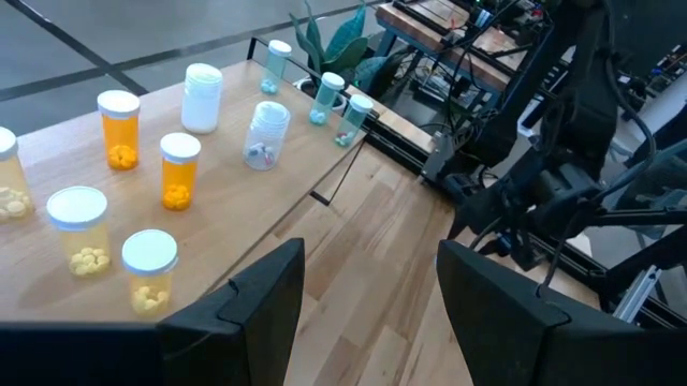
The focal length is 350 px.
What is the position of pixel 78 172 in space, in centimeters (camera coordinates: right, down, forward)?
(-20.7, -1.9, 26.7)

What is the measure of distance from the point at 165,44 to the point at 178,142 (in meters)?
2.435

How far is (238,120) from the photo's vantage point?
0.384 m

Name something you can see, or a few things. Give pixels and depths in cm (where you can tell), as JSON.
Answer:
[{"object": "white bottle", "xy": [201, 97], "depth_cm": 32.6}, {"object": "shelf board", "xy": [232, 204], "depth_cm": 30.3}, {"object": "clear bottle", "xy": [263, 135]}]

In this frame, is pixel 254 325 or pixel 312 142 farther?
pixel 312 142

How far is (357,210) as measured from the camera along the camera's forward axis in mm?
581

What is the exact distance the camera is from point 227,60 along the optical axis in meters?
2.379

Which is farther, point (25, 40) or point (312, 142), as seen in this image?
point (25, 40)

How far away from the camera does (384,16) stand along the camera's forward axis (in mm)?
1601

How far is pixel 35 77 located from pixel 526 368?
226.3 centimetres

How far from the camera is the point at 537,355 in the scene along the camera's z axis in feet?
0.207

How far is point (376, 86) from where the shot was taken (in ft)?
7.318

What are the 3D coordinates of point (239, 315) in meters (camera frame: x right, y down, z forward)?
(-0.018, 0.021, 0.060)

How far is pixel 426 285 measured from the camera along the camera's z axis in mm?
524

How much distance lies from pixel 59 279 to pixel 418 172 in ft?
2.005

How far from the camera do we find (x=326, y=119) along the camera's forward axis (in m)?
0.443

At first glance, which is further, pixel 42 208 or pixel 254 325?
pixel 42 208

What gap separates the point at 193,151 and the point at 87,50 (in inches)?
89.34
